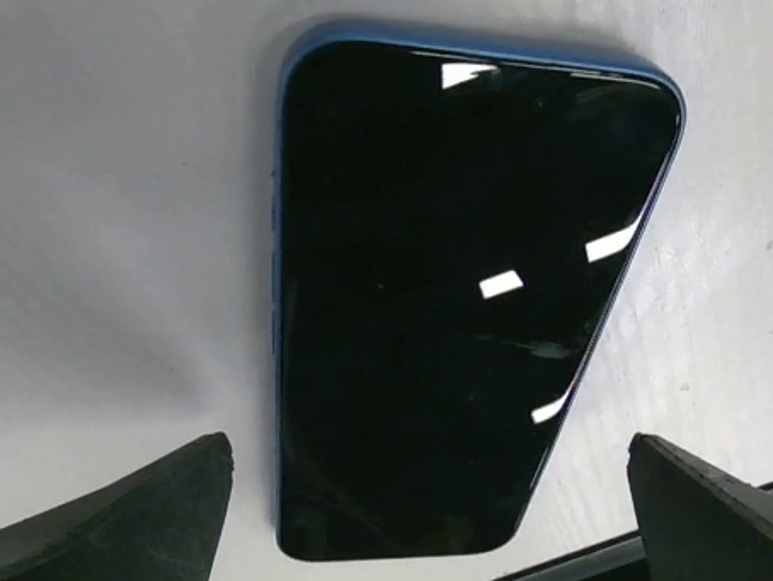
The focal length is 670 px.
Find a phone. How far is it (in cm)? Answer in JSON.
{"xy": [469, 186], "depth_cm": 12.0}
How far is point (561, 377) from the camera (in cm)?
15.9
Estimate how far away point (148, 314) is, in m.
0.136
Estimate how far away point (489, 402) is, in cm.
16.1
